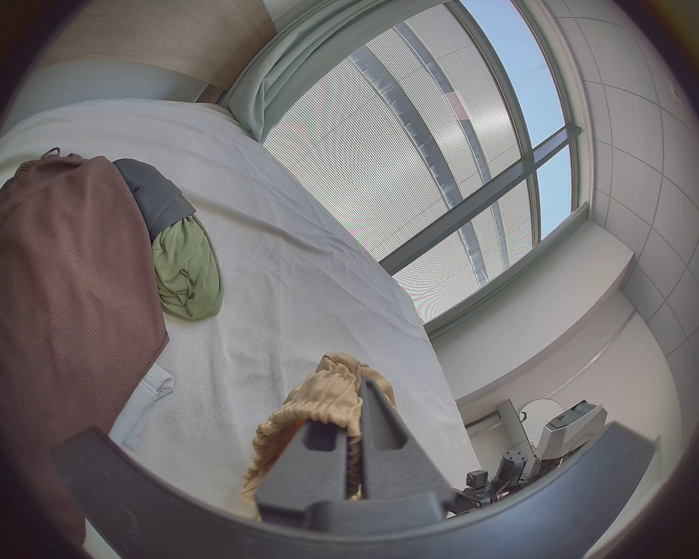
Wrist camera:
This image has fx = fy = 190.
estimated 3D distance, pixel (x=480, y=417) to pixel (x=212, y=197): 2804 mm
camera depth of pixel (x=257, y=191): 495 mm
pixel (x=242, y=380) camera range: 197 mm
